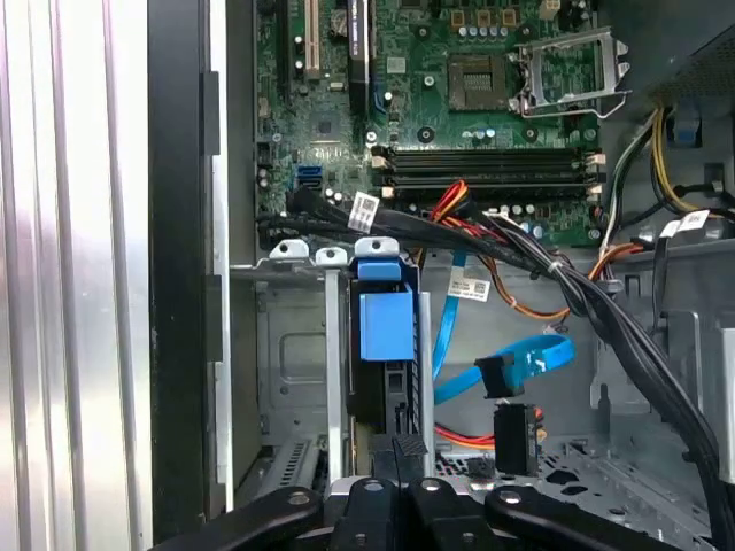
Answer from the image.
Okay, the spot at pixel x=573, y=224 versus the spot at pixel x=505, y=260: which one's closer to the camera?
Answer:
spot at pixel x=505, y=260
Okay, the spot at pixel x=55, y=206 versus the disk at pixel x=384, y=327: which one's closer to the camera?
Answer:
disk at pixel x=384, y=327
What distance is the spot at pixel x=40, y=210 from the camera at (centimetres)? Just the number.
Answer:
33.5
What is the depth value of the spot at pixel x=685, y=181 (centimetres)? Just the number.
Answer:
33.6
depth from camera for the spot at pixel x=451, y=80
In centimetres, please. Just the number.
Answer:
32.4
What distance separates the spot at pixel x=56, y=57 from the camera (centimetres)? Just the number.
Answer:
33.8
